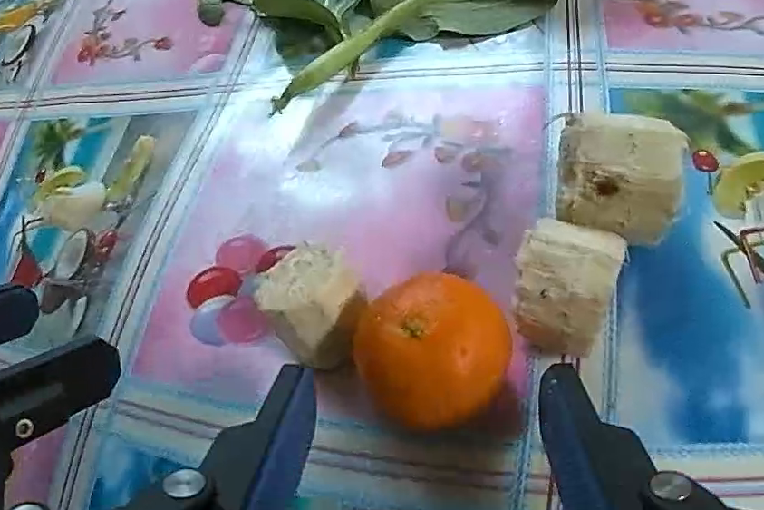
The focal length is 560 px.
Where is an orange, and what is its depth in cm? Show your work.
Location: (432, 344)
Edges: (367, 388), (502, 314)
Size in the image = sqrt((502 - 367)^2 + (388 - 314)^2) = 154 px
Physical size ≈ 3.3 cm
Distance = focal length * physical size / size in the image = 560 * 3.3 / 154 = 12.0 cm
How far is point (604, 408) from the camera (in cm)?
12.2
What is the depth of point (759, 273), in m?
0.13
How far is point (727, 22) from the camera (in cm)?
18.6
